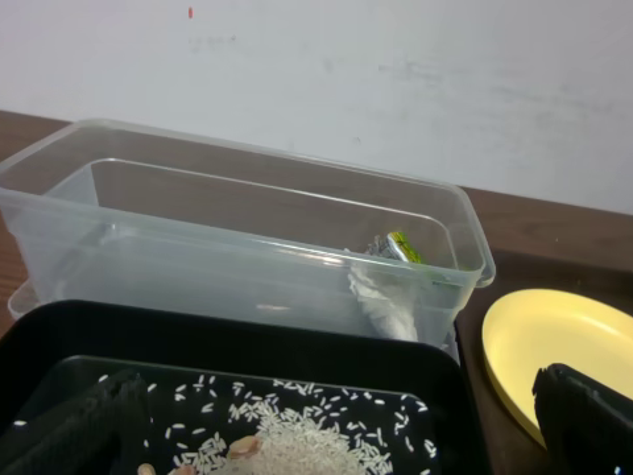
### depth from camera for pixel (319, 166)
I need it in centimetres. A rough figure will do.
About 36 cm from the camera.

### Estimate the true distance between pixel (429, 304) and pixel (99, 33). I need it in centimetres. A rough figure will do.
Around 53 cm, point to point.

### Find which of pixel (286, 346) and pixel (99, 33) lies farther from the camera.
Probably pixel (99, 33).

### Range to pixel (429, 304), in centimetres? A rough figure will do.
Roughly 27 cm.

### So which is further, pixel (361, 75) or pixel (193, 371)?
Pixel (361, 75) is further away.

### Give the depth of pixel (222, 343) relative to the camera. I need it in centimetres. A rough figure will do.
Maybe 28 cm.

